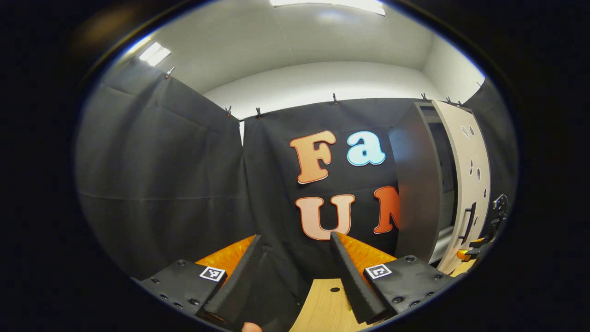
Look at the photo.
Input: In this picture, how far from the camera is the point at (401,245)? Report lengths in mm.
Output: Approximately 486 millimeters.
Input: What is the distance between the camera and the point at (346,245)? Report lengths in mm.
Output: That's 110 millimeters.
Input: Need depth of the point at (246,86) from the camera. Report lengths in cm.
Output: About 162.5 centimeters.
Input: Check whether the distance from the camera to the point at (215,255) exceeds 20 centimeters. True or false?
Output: false
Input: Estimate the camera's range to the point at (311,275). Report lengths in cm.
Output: Maybe 77.7 centimeters.
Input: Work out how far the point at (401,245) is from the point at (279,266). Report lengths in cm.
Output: approx 76.0 centimeters
